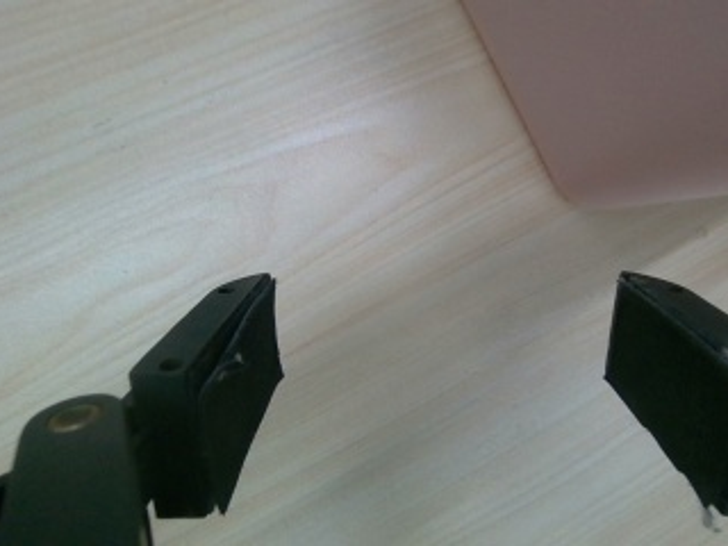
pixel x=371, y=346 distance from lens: 20.5 cm
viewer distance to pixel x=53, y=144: 18.7 cm
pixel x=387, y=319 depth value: 20.5 cm
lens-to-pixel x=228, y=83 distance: 19.4 cm
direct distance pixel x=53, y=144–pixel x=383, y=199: 12.4 cm
